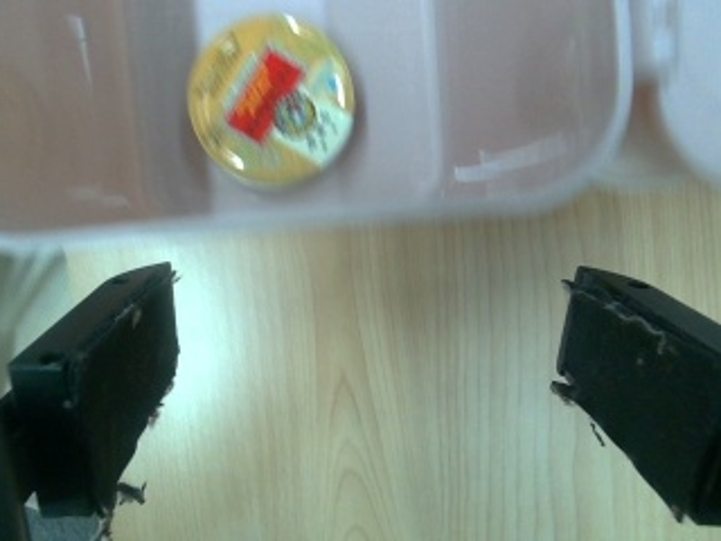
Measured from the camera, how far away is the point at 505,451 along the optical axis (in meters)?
0.250

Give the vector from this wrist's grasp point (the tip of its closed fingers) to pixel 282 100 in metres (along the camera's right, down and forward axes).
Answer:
(-0.034, -0.081, 0.101)

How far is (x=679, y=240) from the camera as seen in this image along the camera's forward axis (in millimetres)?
249

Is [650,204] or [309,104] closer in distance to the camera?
[309,104]

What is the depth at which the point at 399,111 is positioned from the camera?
231 mm

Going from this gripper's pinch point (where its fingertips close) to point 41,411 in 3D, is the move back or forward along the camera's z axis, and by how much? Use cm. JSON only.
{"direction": "back", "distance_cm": 5.3}

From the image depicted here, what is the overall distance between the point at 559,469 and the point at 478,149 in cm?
16.4

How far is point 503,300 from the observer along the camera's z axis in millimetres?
244

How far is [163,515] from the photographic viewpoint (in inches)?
9.35

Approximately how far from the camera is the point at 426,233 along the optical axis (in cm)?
23.8

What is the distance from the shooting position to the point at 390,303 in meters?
0.239

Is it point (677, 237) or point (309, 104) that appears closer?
point (309, 104)

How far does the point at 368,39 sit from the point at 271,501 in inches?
9.00

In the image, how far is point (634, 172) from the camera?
0.244 metres

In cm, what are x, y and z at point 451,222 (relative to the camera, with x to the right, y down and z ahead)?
(4.3, -2.3, 23.9)

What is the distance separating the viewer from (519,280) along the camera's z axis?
0.244 metres

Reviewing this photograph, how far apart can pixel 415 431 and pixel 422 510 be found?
0.041 meters

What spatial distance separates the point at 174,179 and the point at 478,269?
0.495 ft

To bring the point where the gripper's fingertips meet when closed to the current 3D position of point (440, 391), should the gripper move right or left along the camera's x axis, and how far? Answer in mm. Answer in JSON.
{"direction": "right", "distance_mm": 40}

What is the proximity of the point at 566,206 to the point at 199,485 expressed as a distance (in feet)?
0.741

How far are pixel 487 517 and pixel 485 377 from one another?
7.3 centimetres

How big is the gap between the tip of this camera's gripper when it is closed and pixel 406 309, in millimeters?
130

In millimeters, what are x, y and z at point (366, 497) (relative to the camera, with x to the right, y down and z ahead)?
(3, 114, 246)

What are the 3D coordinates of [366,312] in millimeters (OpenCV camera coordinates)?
(2, 20, 238)
